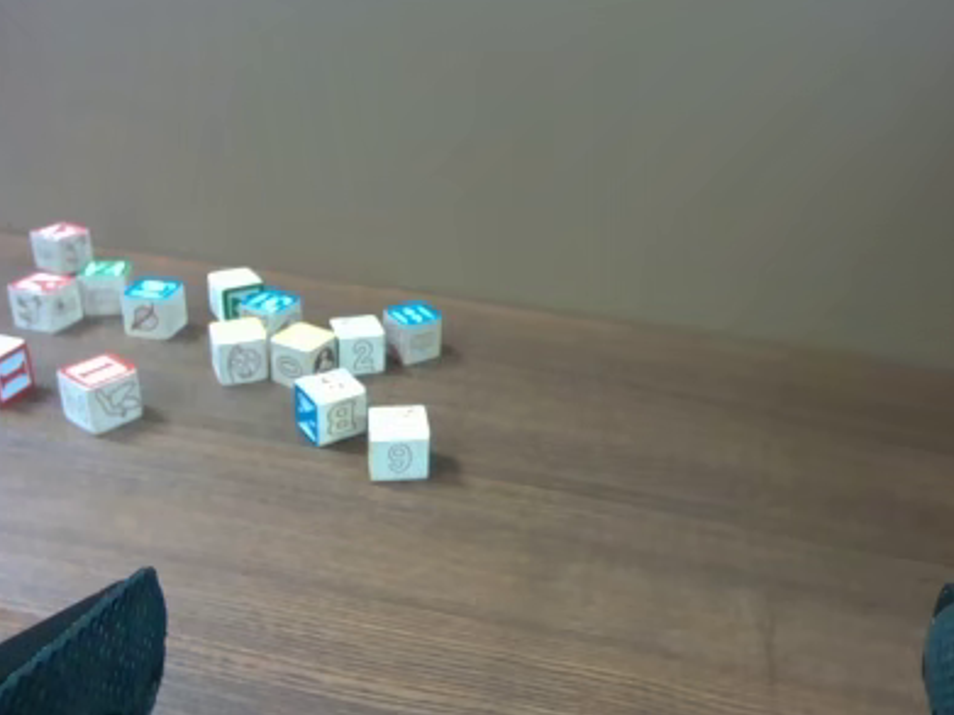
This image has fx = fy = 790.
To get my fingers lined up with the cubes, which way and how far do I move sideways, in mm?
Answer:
Maybe 190 mm to the left.
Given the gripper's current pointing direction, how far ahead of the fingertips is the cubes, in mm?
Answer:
Roughly 360 mm.
